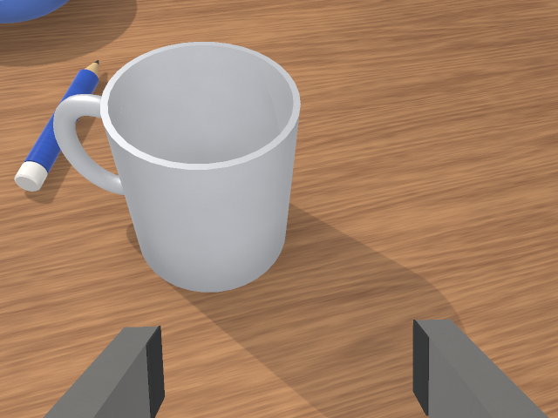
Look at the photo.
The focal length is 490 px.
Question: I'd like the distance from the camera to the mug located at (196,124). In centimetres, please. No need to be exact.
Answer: 27 cm

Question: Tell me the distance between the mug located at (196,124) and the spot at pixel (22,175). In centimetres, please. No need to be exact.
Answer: 10 cm

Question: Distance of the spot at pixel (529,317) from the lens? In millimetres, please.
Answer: 255 mm

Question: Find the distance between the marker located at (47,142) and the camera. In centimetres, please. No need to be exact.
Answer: 29 cm

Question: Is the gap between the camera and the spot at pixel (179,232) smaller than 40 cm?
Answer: Yes

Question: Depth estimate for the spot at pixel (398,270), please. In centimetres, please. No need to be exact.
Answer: 27 cm

